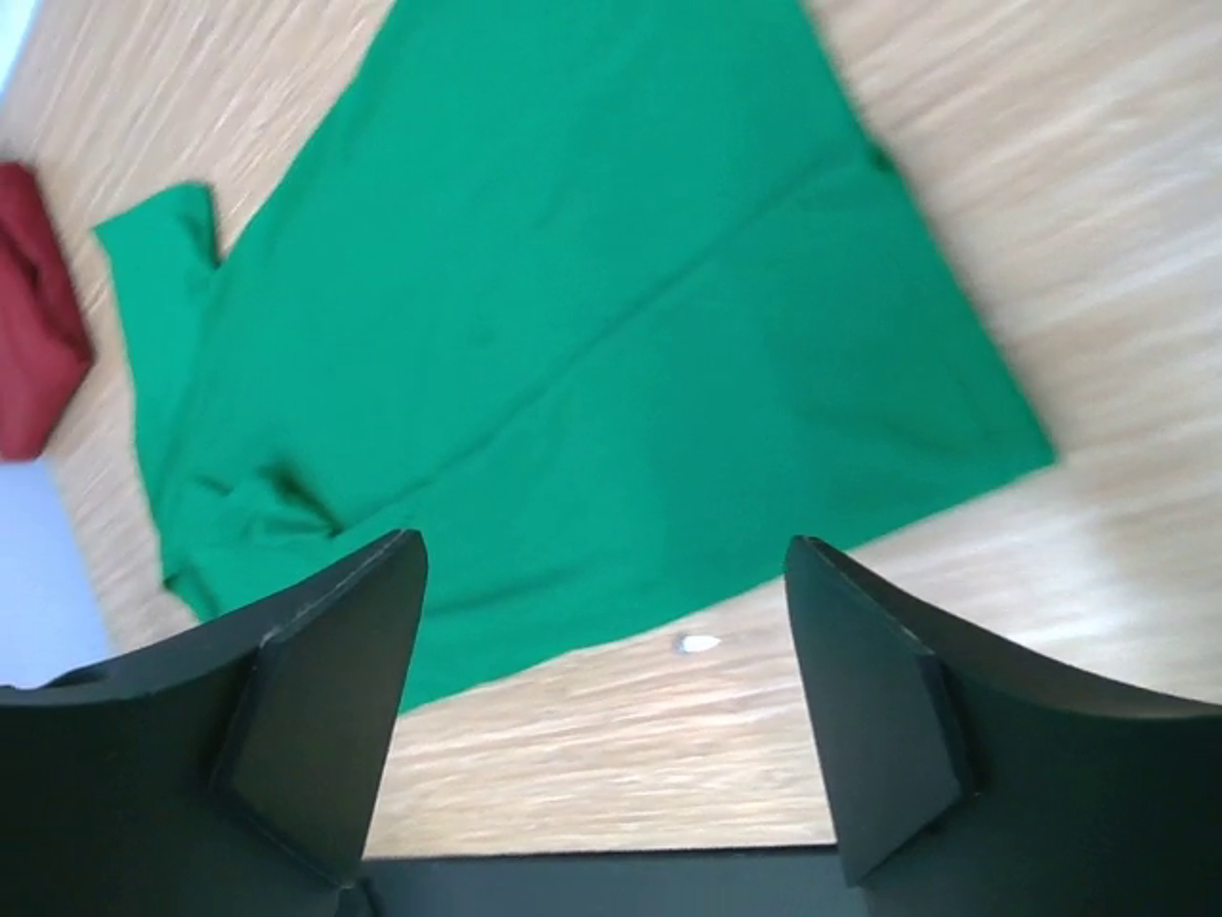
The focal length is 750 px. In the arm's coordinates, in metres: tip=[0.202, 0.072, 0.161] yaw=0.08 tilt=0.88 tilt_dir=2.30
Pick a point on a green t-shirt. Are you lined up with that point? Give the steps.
Green t-shirt: at (592, 306)
Where the gripper would land if lowered vertically: (853, 437)
Gap right in the image ~ -0.115 m
Gap up in the image ~ 0.044 m
Image right, in the arm's axes = (cos(yaw), sin(yaw)) = (cos(0.08), sin(0.08)) = (0.997, 0.080)
Image up, in the arm's axes = (-sin(yaw), cos(yaw)) = (-0.080, 0.997)
Move = gap right * image right + gap up * image up = -0.115 * (0.997, 0.080) + 0.044 * (-0.080, 0.997) = (-0.118, 0.035) m
Target = tip + move = (0.202, 0.072) + (-0.118, 0.035) = (0.084, 0.107) m
Length of the move = sqrt((-0.118)**2 + 0.035**2) = 0.123 m
Lined up (within 0.02 m)? 0.123 >= 0.02, so no
